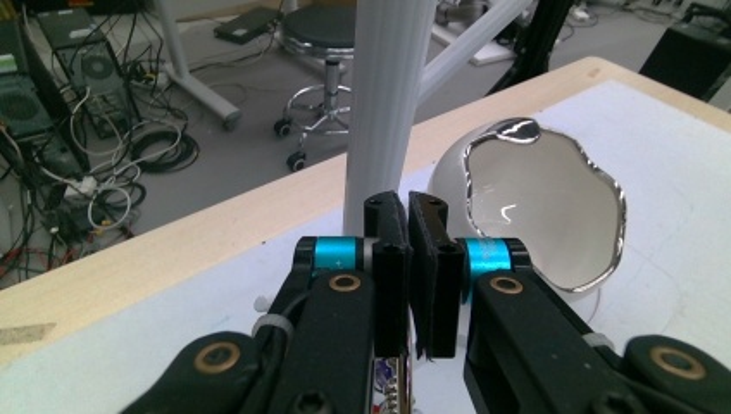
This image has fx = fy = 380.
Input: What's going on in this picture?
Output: A black robotic gripper with its jaws nearly closed reaches over a white-covered table holding a pale, wavy-rimmed bowl, with a stool, computers and tangled cables on the floor behind.
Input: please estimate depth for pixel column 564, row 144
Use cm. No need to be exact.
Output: Approximately 28 centimetres
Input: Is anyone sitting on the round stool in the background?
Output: No, it's empty.
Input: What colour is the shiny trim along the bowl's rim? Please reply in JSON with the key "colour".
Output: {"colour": "silver"}
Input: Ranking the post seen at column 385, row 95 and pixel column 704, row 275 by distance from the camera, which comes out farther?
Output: Pixel column 704, row 275
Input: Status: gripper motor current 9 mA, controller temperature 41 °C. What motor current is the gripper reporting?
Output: 9 mA
